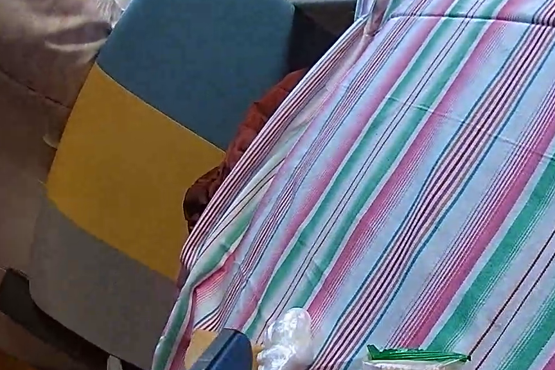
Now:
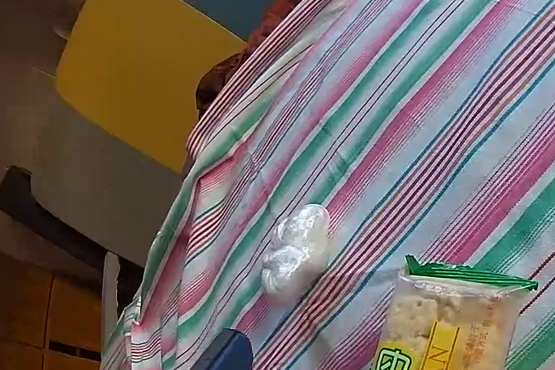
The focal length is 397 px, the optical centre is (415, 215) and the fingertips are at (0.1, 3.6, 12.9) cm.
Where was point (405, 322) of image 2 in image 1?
out of view
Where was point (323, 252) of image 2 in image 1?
[307, 348]
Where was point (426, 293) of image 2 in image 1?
out of view
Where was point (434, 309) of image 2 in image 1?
out of view
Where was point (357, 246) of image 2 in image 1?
[335, 340]
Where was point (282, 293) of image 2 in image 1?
out of view
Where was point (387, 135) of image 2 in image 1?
[351, 243]
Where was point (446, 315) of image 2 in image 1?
out of view
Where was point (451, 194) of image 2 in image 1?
[405, 290]
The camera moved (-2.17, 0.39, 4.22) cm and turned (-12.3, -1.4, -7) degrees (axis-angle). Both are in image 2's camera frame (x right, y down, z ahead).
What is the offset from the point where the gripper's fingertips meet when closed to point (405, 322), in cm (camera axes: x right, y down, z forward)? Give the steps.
In image 1: out of view, so can't triangulate
Depth by eye ≈ 14.8 cm
Right of the camera = (x - centre x) × depth / focal length = (405 - 415) × 14.8 / 397 = -0.4 cm
Down from the camera = (y - centre y) × depth / focal length = (322 - 215) × 14.8 / 397 = 4.0 cm
From the fingertips = (right, down, depth) - fingertips = (-0.4, 4.0, 14.8) - (0.1, 3.6, 12.9) = (-0.5, 0.4, 1.9) cm
If I closed now, would that point be between the fingertips? no
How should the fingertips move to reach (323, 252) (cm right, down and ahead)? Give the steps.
In image 1: (307, 348)
Lens distortion: too large to triangulate
Depth by eye ≈ 23.7 cm
Right of the camera = (x - centre x) × depth / focal length = (323 - 415) × 23.7 / 397 = -5.5 cm
Down from the camera = (y - centre y) × depth / focal length = (252 - 215) × 23.7 / 397 = 2.2 cm
From the fingertips = (right, down, depth) - fingertips = (-5.5, 2.2, 23.7) - (0.1, 3.6, 12.9) = (-5.6, -1.4, 10.8) cm
If I closed now, would that point be between the fingertips? no
